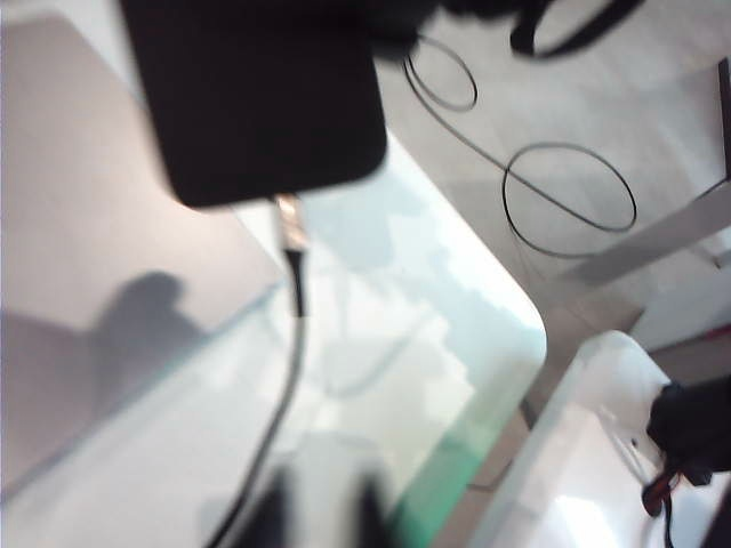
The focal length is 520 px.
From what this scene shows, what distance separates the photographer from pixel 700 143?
2.415 meters

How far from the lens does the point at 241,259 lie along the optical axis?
0.335 meters

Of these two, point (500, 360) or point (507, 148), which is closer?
point (500, 360)

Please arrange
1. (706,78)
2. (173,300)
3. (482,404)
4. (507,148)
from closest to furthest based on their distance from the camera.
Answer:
1. (173,300)
2. (482,404)
3. (507,148)
4. (706,78)

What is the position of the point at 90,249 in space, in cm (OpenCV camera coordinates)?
(-16.0, -1.5, 29.3)

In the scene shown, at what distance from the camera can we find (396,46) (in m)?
0.194

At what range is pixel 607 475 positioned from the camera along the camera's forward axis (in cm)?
33.6

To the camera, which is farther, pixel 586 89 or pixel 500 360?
pixel 586 89

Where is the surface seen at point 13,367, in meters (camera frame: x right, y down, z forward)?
(-0.177, 0.045, 0.255)

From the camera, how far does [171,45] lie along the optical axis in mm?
161

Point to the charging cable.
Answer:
(298, 299)

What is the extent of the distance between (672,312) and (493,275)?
1230 mm

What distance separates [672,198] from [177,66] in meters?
2.295

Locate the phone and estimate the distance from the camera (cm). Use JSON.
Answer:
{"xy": [257, 98], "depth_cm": 16.8}

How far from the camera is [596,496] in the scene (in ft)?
1.070

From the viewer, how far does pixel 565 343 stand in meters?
1.417

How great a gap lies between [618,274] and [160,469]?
935mm

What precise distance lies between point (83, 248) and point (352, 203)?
199 mm

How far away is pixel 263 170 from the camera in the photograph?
0.171 metres
